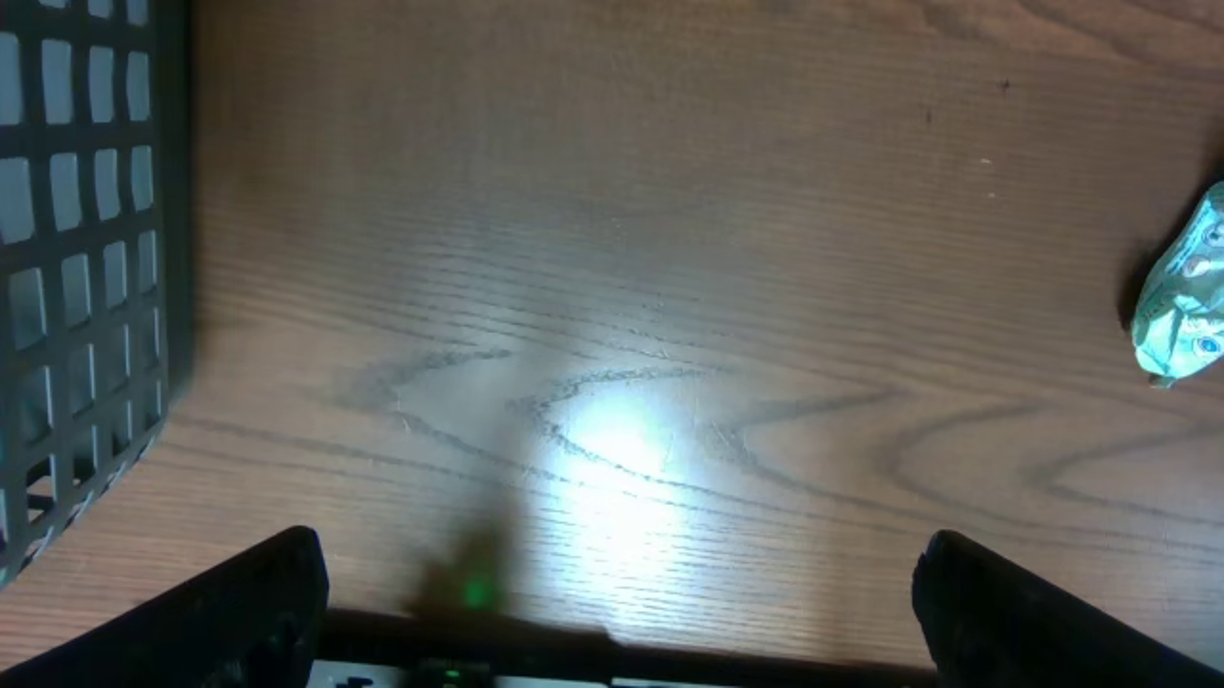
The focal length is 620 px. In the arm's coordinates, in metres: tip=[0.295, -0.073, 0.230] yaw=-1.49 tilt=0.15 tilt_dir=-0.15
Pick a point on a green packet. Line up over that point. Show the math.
Green packet: at (1179, 314)
Going straight down, the gripper lands at: (599, 267)
Offset right in the picture ≈ 0.282 m
Offset up in the picture ≈ -0.012 m
Picture right, in the arm's axes = (cos(yaw), sin(yaw)) = (cos(-1.49), sin(-1.49)) = (0.081, -0.997)
Picture up, in the arm's axes = (-sin(yaw), cos(yaw)) = (0.997, 0.081)
Move = offset right * picture right + offset up * picture up = 0.282 * (0.081, -0.997) + (-0.012) * (0.997, 0.081) = (0.011, -0.282) m
Goal = tip + move = (0.295, -0.073) + (0.011, -0.282) = (0.306, -0.355) m
Distance to move = sqrt(0.011^2 + (-0.282)^2) = 0.282 m
Lined up before the move (within 0.02 m)? 0.282 >= 0.02, so no
